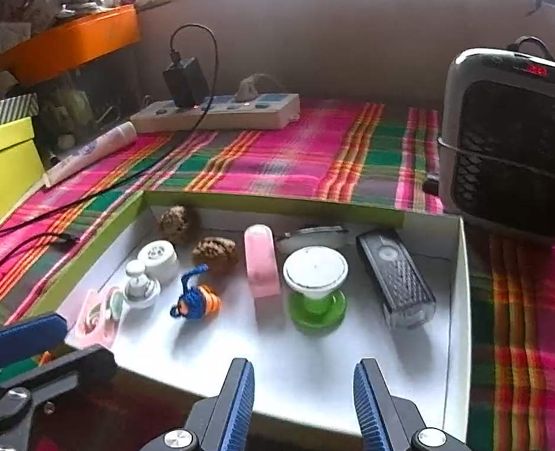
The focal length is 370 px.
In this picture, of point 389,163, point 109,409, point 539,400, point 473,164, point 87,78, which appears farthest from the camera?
point 87,78

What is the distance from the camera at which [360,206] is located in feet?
0.74

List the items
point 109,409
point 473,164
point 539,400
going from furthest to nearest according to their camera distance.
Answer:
1. point 473,164
2. point 109,409
3. point 539,400

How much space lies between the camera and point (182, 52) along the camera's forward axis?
1.955 feet

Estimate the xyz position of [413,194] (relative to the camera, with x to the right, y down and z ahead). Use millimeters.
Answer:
(112, -28, 288)

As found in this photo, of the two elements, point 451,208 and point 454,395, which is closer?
point 454,395

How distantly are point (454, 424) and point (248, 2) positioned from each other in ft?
2.02

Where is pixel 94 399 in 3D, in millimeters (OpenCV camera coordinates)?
(-107, 95, 172)

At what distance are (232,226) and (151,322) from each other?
95 mm

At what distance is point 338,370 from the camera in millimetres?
172

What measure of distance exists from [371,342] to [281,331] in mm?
50

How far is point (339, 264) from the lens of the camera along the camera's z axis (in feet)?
0.62

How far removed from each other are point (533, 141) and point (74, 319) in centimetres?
32.5

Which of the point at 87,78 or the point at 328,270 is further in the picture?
the point at 87,78

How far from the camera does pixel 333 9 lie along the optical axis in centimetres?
48.5

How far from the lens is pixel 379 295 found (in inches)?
7.40

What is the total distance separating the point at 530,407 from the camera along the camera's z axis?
0.436 ft

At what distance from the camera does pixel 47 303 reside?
7.68 inches

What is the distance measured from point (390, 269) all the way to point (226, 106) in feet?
1.18

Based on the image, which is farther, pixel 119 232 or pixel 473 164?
pixel 119 232

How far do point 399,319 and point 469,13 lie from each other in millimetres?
483

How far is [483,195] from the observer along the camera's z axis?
0.733 feet

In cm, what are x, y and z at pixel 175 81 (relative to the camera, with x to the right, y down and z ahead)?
(-14.2, -20.3, 46.8)
